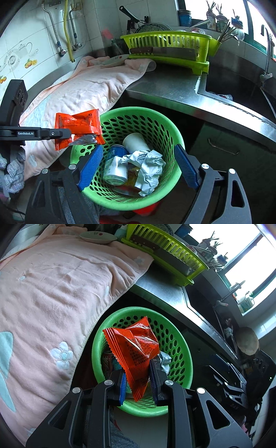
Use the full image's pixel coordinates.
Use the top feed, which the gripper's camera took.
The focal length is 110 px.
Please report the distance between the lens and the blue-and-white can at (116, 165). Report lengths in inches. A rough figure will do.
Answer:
Its depth is about 10 in.
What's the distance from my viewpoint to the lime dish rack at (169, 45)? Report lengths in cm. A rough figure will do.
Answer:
Close to 34 cm.
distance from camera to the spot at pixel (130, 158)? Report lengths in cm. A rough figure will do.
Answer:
Its depth is about 22 cm.
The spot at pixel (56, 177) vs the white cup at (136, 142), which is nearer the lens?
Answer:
The spot at pixel (56, 177) is nearer the lens.
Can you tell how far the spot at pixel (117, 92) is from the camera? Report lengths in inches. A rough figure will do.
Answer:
About 13 in.
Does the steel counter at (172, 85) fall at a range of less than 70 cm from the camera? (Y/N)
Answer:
Y
